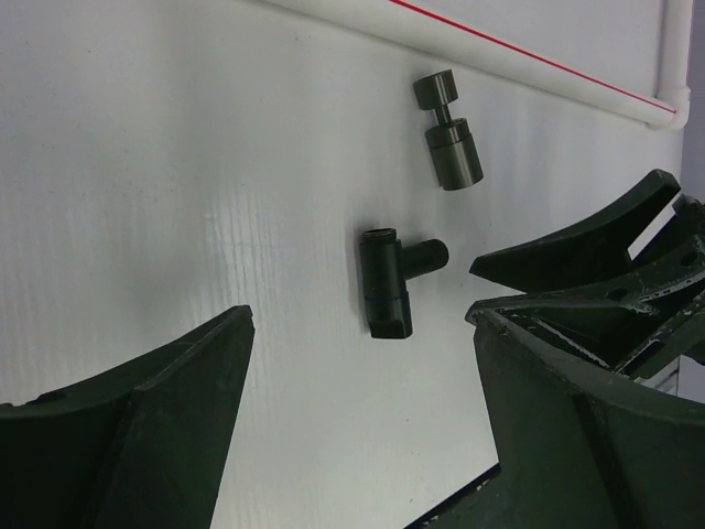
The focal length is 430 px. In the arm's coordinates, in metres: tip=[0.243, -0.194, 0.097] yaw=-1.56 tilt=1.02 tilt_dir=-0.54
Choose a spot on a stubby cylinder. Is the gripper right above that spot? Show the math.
Stubby cylinder: at (390, 265)
Going straight down, the gripper lands at: (252, 297)
Gap right in the picture ≈ 0.073 m
Gap up in the picture ≈ 0.013 m
Picture right, in the arm's axes = (cos(yaw), sin(yaw)) = (cos(-1.56), sin(-1.56)) = (0.011, -1.000)
Picture up, in the arm's axes = (-sin(yaw), cos(yaw)) = (1.000, 0.011)
Move = gap right × picture right + gap up × picture up = 0.073 × (0.011, -1.000) + 0.013 × (1.000, 0.011) = (0.014, -0.073) m
Target = tip + move = (0.243, -0.194) + (0.014, -0.073) = (0.257, -0.267) m
Distance to move = √(0.014² + (-0.073)²) = 0.074 m
Lined up (within 0.02 m)? 0.074 ≥ 0.02, so no
